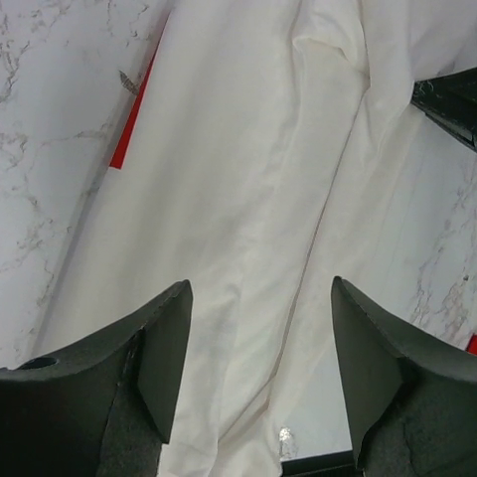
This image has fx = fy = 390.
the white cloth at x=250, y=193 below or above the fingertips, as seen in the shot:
above
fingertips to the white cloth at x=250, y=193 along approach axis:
0.14 meters
